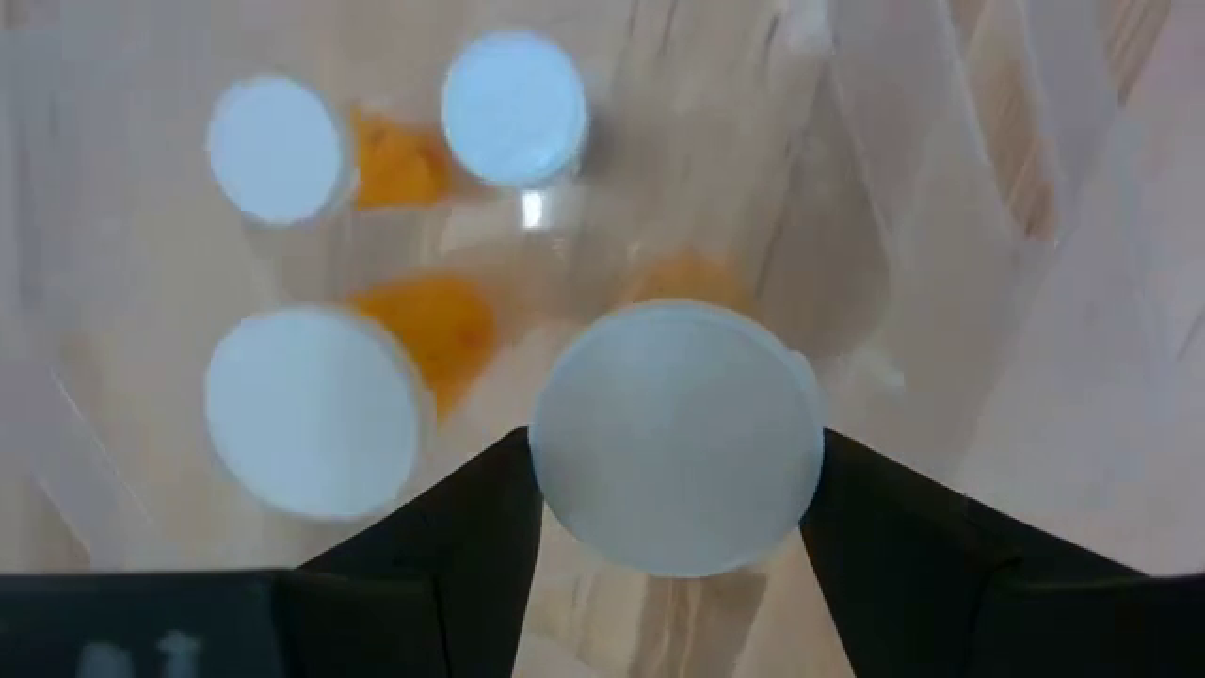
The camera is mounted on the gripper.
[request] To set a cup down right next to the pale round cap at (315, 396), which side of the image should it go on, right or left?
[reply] left
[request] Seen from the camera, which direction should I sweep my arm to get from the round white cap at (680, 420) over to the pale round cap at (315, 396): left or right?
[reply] left
